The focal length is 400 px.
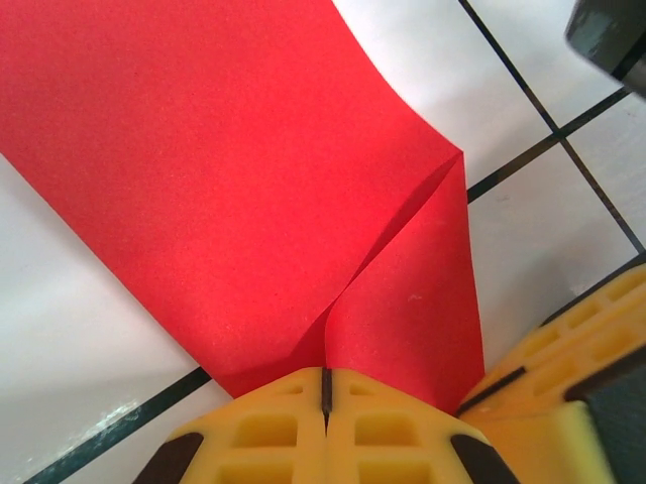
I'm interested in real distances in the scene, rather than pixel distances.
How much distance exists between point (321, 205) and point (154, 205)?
0.042 meters

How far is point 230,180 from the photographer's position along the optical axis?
10.3cm

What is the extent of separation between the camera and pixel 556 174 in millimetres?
139

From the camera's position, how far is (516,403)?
81 millimetres

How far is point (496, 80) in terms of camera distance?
142mm

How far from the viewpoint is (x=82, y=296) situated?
8.8cm

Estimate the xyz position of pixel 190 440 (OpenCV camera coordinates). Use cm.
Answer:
(-2.1, 3.1, 6.2)

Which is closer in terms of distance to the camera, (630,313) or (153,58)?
(630,313)

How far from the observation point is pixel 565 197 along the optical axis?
0.137 m

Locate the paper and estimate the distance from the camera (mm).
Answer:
(232, 192), 103 mm

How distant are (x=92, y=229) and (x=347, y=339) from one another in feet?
0.216

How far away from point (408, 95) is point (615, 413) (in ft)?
0.334

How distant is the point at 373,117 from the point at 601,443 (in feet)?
0.318

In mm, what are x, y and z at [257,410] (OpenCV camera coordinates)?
(-11, 30, 71)

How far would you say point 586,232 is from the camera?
0.446ft

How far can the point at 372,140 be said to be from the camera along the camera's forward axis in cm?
12.0

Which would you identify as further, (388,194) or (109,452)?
(388,194)

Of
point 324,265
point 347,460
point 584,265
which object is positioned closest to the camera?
point 347,460
